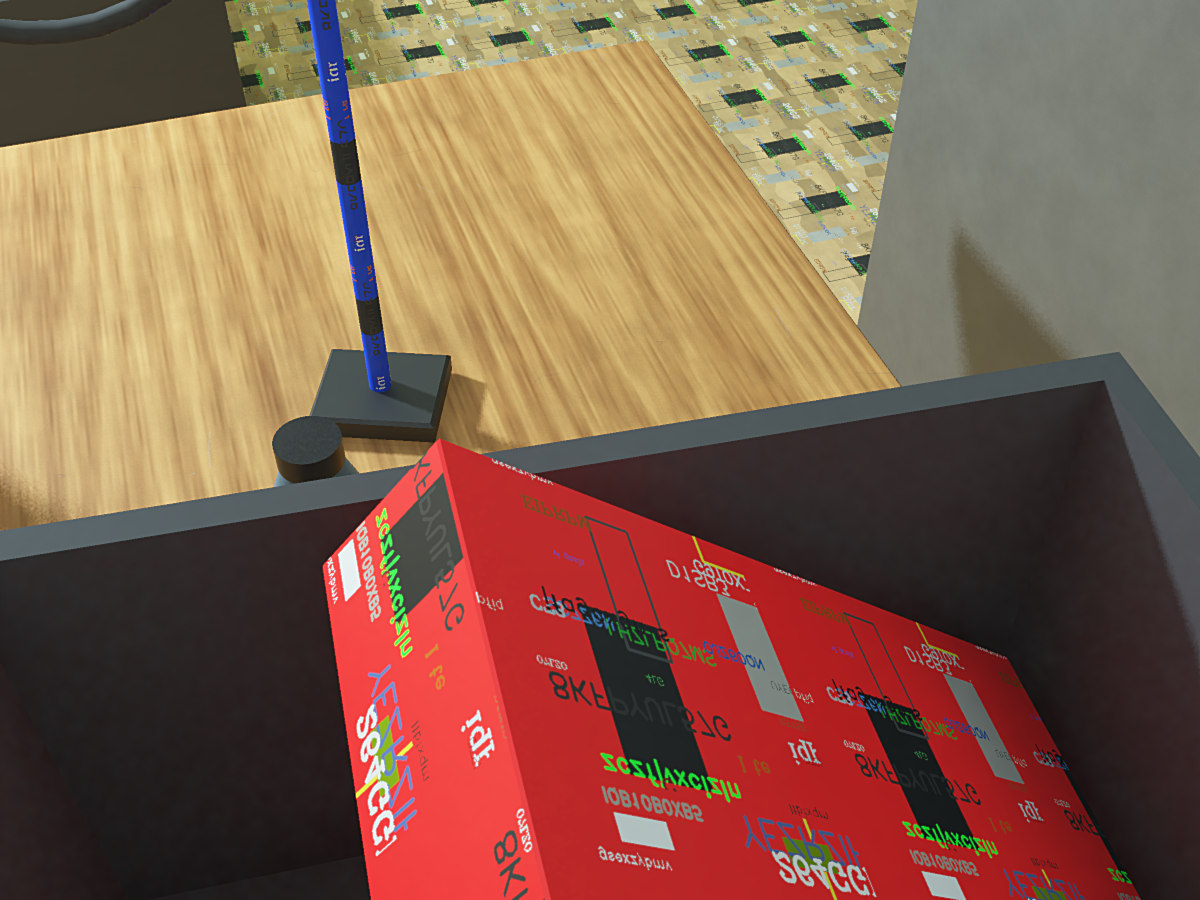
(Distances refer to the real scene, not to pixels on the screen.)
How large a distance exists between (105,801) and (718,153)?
0.629m

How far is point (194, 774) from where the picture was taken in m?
0.494

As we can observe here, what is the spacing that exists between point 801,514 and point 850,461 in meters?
0.028

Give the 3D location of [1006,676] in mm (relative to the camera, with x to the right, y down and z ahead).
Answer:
(154, 86, 500)

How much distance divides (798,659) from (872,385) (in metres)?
0.403

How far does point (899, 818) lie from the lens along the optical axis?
37.5cm

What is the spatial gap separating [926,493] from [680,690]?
0.557 feet

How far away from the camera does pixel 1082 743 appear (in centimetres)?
50.9

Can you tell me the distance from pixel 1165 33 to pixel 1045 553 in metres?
0.503

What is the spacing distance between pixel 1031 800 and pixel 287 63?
8.366 feet

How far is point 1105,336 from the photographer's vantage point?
0.993 meters

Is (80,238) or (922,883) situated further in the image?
(80,238)

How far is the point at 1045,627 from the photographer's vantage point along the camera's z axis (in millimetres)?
524

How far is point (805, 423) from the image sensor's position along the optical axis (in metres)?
0.438

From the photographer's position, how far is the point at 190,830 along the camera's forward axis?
1.704 feet

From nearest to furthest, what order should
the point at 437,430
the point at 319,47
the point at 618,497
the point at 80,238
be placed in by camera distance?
the point at 618,497, the point at 319,47, the point at 437,430, the point at 80,238

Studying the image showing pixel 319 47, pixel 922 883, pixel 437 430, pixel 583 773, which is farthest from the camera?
pixel 437 430

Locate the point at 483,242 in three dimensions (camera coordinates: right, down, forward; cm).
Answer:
(-7.7, -13.7, 87.1)

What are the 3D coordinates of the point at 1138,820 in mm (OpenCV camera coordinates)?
(194, 134, 477)

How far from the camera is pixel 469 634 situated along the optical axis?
308 millimetres

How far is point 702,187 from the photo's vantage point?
3.007ft

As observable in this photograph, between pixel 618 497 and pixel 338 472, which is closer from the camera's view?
pixel 618 497
